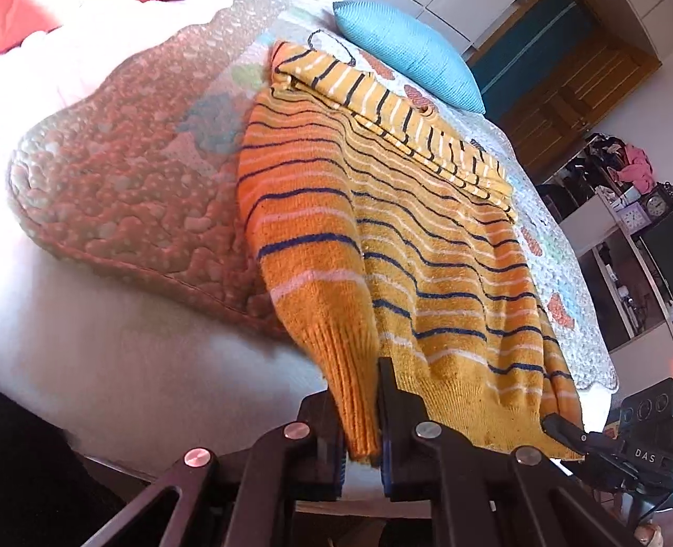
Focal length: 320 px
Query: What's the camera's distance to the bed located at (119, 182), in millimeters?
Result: Maybe 154 millimeters.
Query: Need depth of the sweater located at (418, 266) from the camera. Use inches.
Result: It's about 9.8 inches away.
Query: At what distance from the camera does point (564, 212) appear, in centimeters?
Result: That's 190.3 centimeters.
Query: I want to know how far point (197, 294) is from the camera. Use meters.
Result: Roughly 0.148 meters from the viewpoint.
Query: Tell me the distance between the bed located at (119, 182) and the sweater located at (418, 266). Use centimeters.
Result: It's about 22.1 centimeters.
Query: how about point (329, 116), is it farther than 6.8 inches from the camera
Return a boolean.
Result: True
